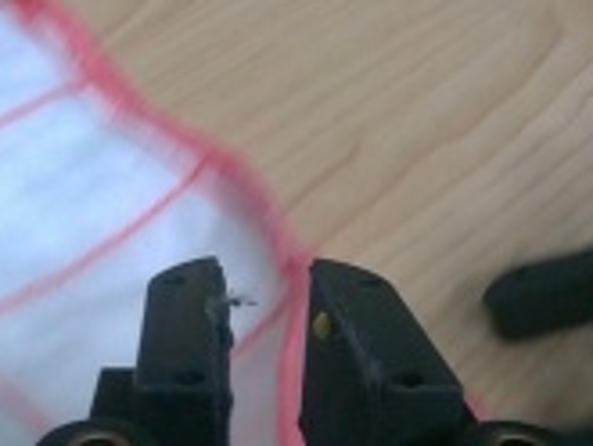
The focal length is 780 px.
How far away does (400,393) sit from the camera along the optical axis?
7.6cm

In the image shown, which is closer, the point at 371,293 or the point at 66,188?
the point at 371,293

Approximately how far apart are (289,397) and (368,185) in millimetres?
81

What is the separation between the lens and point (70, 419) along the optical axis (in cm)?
14.7

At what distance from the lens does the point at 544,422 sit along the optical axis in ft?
0.684

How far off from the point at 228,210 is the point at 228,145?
0.029 meters

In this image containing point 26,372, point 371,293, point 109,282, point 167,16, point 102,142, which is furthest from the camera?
point 167,16

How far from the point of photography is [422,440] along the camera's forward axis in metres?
0.077

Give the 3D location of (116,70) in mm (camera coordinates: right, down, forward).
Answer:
(-55, -47, 238)

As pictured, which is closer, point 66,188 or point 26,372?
point 26,372

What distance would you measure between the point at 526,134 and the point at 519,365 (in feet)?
0.313

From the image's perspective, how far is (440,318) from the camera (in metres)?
0.219

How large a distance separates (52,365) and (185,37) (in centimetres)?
13.8

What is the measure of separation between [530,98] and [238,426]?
0.581 feet

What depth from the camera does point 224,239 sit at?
8.11 inches

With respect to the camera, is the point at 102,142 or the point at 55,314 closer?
the point at 55,314

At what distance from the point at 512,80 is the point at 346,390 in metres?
0.237

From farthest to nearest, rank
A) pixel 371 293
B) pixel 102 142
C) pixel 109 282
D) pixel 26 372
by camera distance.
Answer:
pixel 102 142 → pixel 109 282 → pixel 26 372 → pixel 371 293

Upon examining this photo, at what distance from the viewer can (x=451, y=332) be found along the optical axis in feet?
0.712

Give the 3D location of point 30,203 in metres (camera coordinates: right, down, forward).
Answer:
(-0.065, -0.005, 0.184)

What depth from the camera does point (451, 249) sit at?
9.31 inches

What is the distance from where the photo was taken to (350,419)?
3.24 inches

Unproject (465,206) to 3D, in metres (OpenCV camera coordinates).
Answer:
(0.051, -0.004, 0.250)
